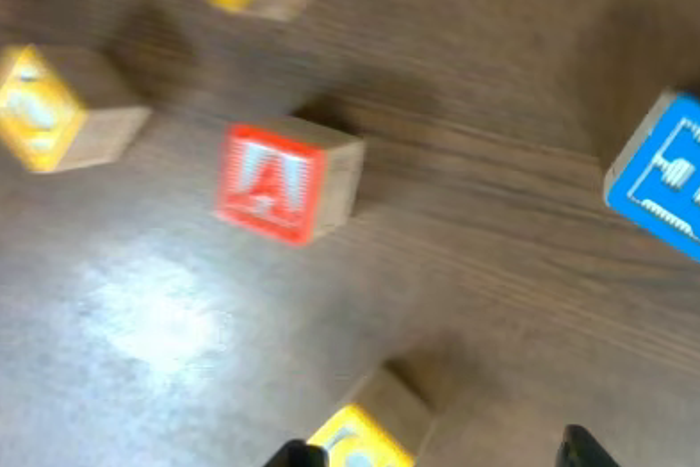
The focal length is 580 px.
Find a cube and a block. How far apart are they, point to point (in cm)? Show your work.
Cube: at (291, 159), depth ≈ 16.5 cm
Block: at (695, 173), depth ≈ 13.6 cm
Difference across the image ≈ 10.2 cm
Depth difference = 16.5 - 13.6 = 2.9 cm
Straight-line distance = sqrt(difference across the image^2 + depth difference^2) = sqrt(10.2^2 + 2.9^2) = 10.6 cm
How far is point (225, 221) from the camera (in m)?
0.21
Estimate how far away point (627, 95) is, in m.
0.16
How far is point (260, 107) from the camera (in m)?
0.20
